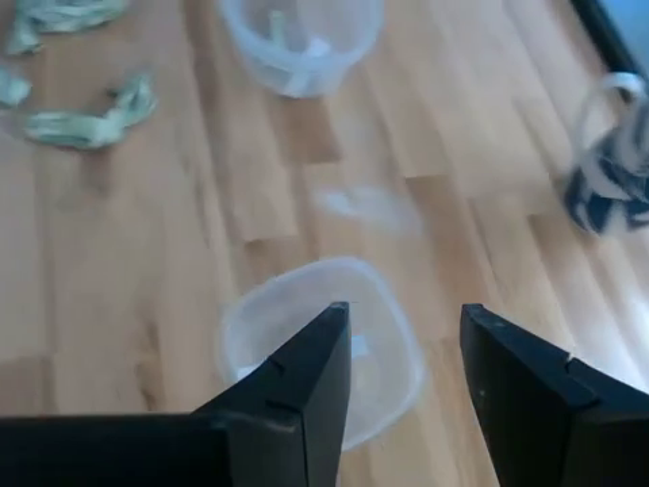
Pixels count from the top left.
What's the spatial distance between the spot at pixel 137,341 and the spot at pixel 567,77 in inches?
17.3
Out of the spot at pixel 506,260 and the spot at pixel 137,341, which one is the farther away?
spot at pixel 506,260
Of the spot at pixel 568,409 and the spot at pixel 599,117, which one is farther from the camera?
spot at pixel 599,117
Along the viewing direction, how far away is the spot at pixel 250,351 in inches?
9.8
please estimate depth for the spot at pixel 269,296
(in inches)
10.3
